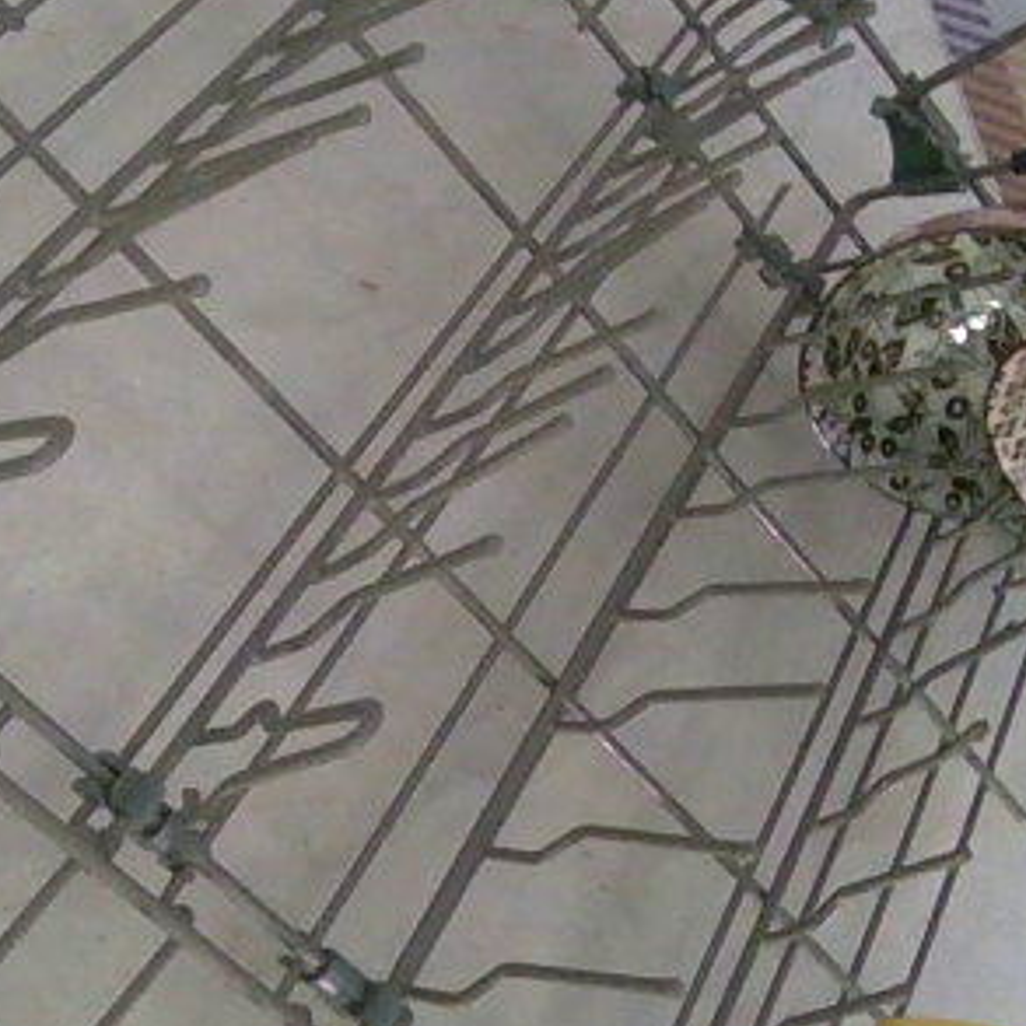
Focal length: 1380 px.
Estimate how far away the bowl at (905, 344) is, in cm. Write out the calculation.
Physical size ≈ 10.0 cm
Edges: (899, 499), (997, 210)
Apparent size = √((997 − 899)² + (499 − 210)²) = 305 px
Depth = focal length × physical size / apparent size = 1380 × 10.0 / 305 = 45.2 cm
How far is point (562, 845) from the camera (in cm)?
41.7
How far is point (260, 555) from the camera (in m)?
0.398
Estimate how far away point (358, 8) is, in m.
0.447
